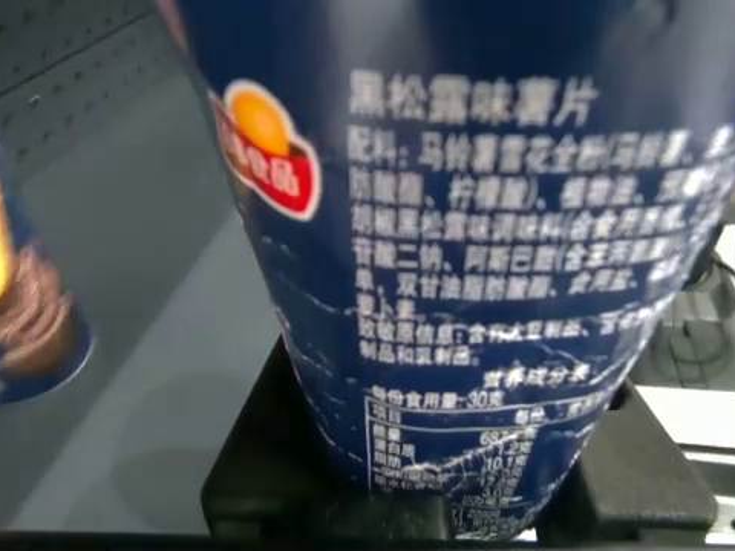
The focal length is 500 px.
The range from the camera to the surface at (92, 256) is 30.9 cm.
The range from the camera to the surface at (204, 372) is 25.8 cm.
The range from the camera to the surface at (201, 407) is 24.3 cm.
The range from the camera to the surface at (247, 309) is 29.6 cm.
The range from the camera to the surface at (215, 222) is 35.0 cm.
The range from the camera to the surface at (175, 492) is 21.1 cm.
